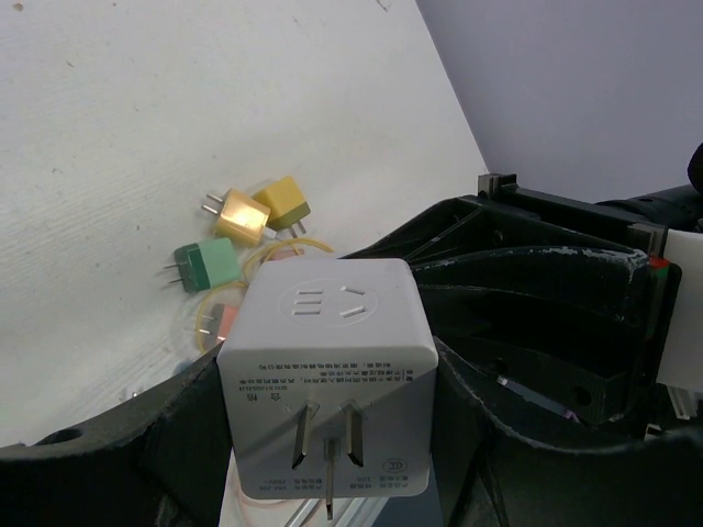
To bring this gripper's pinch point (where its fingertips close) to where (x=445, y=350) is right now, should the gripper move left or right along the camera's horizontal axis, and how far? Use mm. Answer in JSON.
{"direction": "right", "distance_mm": 33}

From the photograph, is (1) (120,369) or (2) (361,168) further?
(2) (361,168)

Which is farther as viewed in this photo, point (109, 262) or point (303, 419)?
point (109, 262)

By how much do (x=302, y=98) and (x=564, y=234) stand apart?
0.407 m

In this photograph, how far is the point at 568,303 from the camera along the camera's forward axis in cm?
14.6

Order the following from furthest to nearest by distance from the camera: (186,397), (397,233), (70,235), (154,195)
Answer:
(154,195), (70,235), (397,233), (186,397)

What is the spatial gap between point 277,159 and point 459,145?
0.361m

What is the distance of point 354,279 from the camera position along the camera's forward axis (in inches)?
5.71

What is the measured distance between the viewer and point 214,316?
1.287 ft

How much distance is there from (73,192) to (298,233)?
0.685 ft

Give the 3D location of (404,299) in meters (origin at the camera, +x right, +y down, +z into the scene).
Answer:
(0.014, 0.010, 0.133)

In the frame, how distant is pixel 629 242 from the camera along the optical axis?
0.148 m

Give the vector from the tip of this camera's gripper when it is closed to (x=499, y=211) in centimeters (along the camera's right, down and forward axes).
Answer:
(6.8, -4.8, 3.5)

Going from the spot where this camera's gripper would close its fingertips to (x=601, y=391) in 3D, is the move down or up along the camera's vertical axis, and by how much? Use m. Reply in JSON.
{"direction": "down", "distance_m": 0.019}

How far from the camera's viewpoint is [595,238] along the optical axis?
0.148m

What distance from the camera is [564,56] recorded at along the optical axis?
2.113 feet

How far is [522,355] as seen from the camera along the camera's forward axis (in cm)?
16.5

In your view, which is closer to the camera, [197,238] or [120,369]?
[120,369]

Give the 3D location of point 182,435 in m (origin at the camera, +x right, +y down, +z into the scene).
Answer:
(-0.038, 0.036, 0.092)

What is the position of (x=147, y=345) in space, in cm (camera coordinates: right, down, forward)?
(-17.4, 6.5, 35.2)

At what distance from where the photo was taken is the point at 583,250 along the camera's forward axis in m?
0.142

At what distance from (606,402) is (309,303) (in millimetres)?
110

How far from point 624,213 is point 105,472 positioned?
0.178 m

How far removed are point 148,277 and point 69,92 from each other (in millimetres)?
158

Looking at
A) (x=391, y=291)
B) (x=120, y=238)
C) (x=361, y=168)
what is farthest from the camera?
(x=361, y=168)

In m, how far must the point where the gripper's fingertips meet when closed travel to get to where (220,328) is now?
0.248

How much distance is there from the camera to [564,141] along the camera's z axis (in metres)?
0.709
